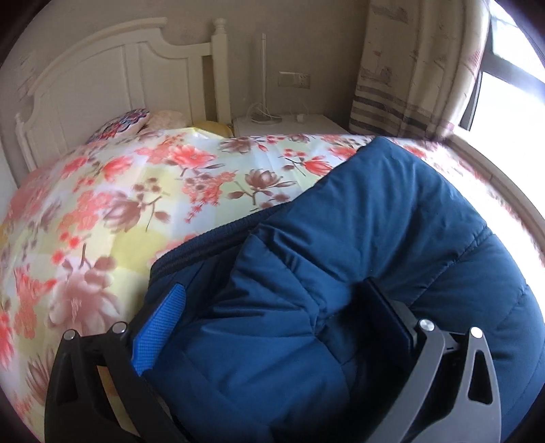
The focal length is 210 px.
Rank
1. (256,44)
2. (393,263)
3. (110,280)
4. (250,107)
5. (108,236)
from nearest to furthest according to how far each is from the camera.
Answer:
(393,263) < (110,280) < (108,236) < (256,44) < (250,107)

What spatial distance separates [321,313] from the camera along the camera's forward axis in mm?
97

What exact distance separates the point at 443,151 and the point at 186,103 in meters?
1.12

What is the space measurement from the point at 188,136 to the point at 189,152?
0.195 ft

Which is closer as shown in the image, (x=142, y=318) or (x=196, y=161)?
(x=142, y=318)

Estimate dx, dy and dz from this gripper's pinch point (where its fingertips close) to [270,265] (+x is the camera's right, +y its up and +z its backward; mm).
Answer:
(0, 15, 31)

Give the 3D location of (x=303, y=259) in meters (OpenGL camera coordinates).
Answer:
(0.016, -0.018, -0.103)

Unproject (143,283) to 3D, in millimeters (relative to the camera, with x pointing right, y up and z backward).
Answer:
(-115, -53, -159)

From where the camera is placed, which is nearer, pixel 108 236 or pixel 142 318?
pixel 142 318

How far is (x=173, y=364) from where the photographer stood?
6.5cm

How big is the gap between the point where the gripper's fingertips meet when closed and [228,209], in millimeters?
142

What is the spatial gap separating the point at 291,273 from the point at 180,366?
6.7cm

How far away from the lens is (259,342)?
7.9 cm

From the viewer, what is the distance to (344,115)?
1115 millimetres

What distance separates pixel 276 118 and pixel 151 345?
107.2 cm

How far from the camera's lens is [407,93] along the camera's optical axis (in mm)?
616

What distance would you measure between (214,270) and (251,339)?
0.06 metres

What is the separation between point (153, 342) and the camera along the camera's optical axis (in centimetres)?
6.8

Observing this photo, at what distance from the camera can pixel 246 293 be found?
93 millimetres

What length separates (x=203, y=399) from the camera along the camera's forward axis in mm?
54

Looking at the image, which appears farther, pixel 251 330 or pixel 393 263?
pixel 393 263

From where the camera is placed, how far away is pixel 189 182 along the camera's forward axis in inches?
11.26

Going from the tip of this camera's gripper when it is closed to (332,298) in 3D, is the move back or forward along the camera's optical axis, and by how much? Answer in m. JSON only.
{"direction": "back", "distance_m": 0.030}

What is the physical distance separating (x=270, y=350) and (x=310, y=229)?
64 millimetres

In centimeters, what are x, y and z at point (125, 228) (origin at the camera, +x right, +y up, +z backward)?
(-15.4, -0.4, -18.4)

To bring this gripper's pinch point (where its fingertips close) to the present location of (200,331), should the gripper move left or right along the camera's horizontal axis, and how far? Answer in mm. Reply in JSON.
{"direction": "left", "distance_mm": 31}

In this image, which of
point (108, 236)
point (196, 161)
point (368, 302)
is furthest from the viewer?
point (196, 161)
